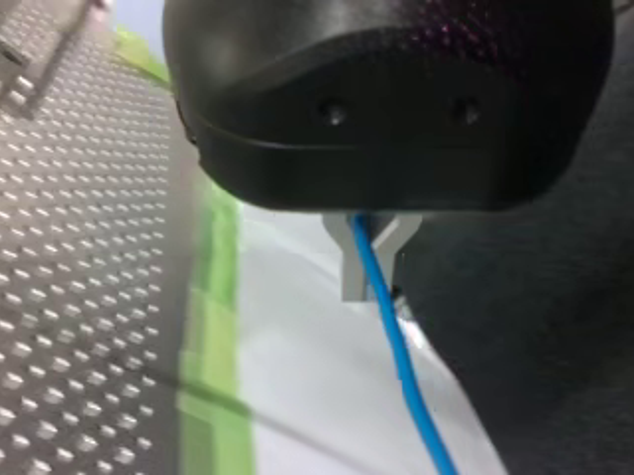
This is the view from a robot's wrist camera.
> Depth to the spot at pixel x=278, y=410, please.
a) 41 cm
b) 22 cm
a)
> From where this photo was taken, how far away is the spot at pixel x=591, y=373?
a) 38 cm
b) 62 cm
b)
> Check whether the distance from the camera to the spot at pixel x=288, y=440 exceeds 60 cm.
a) No
b) Yes
a)
> How far does the camera sit from the spot at pixel x=426, y=301?
a) 46 cm
b) 77 cm
b)
> Please tell me the depth of the spot at pixel x=107, y=285 as seen from the camera.
a) 63 cm
b) 22 cm
c) 37 cm
c)
